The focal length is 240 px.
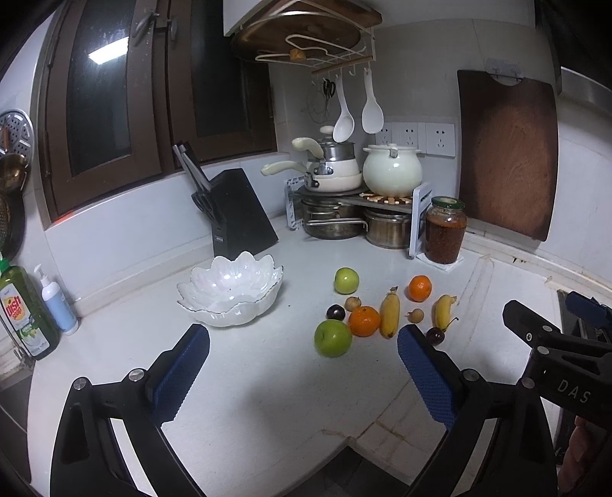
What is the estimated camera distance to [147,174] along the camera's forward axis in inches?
18.59

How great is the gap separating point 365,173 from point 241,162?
0.350 metres

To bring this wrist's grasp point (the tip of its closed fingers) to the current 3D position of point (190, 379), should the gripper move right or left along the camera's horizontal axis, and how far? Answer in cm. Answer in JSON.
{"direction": "left", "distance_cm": 4.7}

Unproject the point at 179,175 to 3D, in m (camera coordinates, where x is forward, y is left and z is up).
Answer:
(0.518, 0.316, 0.216)

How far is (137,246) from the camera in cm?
49.4

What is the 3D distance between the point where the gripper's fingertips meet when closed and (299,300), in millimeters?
306

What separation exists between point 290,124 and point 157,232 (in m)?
0.526

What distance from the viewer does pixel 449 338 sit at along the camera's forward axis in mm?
296

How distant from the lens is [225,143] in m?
0.630

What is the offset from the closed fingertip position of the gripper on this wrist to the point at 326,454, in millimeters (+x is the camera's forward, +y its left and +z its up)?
(51, -24, -167)

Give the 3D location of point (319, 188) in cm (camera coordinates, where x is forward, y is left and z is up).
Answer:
(61.5, -4.6, 19.2)

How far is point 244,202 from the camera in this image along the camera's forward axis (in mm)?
549

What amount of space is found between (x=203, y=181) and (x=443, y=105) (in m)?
0.627

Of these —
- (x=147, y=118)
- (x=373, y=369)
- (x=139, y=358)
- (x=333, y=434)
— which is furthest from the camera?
(x=147, y=118)

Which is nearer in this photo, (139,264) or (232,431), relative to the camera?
(232,431)

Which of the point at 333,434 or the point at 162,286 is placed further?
the point at 162,286

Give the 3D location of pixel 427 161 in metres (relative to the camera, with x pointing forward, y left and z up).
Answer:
(0.546, -0.346, 0.273)

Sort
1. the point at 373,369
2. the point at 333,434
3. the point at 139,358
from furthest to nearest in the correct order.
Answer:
the point at 139,358
the point at 373,369
the point at 333,434

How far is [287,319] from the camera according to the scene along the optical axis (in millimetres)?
389

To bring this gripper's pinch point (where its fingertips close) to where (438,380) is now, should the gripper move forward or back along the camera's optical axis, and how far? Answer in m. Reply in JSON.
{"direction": "back", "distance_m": 0.063}

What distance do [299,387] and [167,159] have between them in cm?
63.3

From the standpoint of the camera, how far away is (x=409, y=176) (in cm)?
49.3

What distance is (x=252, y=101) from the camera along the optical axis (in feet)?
2.080

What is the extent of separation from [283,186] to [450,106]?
573mm

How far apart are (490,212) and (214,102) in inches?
32.55

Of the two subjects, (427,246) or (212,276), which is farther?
(427,246)

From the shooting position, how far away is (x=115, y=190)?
1.435 feet
